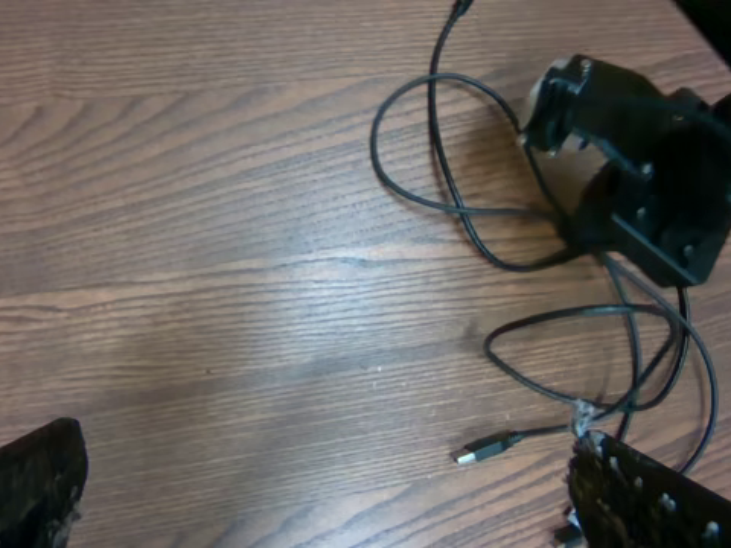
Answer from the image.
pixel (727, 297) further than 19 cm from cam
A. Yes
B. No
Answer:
A
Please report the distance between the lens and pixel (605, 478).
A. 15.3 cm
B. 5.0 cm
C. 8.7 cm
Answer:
C
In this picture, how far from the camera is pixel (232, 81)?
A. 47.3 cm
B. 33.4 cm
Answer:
B
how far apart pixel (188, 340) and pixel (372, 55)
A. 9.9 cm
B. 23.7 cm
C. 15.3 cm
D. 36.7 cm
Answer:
B
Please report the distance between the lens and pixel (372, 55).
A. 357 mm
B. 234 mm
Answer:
A
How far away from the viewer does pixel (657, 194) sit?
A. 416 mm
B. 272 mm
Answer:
B
